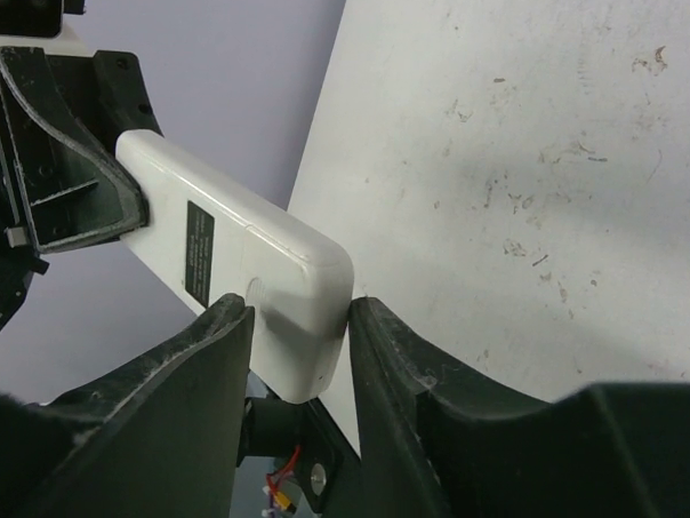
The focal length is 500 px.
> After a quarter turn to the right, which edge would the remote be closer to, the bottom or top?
top
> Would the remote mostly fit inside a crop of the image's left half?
yes
